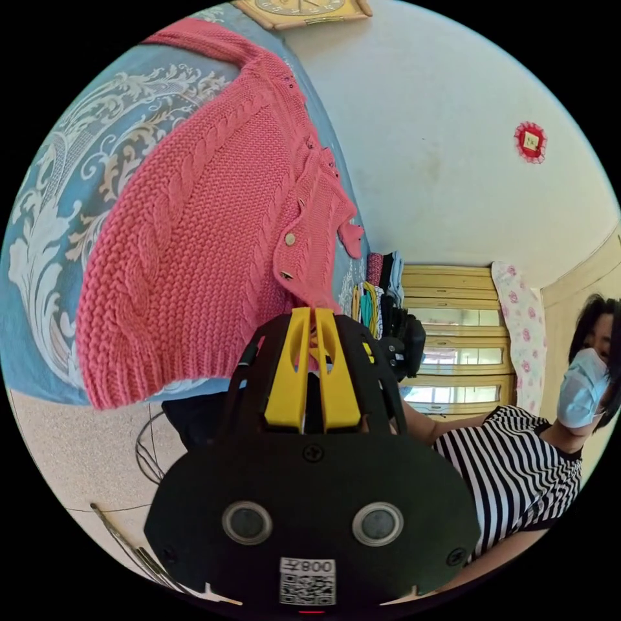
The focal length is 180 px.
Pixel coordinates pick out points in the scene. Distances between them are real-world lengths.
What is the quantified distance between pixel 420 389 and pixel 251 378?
182.5cm

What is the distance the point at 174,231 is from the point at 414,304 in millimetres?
1775

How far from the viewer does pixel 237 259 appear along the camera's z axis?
174 mm

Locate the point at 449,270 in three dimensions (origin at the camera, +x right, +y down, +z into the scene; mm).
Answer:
(1340, -444, 1443)

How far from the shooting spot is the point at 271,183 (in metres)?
0.20

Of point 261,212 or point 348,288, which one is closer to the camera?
point 261,212

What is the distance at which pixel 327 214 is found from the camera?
0.43 m

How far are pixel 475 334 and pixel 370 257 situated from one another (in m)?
1.21

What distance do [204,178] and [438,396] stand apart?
1945 millimetres

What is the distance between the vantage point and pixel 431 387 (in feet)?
4.58

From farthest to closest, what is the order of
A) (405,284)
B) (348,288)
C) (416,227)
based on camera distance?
(405,284) > (416,227) > (348,288)

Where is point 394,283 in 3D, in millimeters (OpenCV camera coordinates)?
(553, -225, 1148)

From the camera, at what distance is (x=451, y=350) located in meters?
1.36

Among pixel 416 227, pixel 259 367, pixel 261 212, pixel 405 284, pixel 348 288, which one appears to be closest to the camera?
pixel 259 367

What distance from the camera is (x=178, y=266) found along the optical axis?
0.11 meters

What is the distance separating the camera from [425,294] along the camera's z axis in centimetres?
149.3

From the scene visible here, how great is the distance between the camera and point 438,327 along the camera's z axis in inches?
56.61

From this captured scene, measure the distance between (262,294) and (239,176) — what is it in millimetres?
144

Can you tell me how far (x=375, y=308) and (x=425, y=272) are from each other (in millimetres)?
1190

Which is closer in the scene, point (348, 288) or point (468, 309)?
point (348, 288)

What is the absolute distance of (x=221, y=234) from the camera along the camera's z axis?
5.89 inches

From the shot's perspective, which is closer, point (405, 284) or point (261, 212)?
point (261, 212)

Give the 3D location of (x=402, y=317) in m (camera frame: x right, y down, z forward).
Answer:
(0.580, 0.007, 1.088)
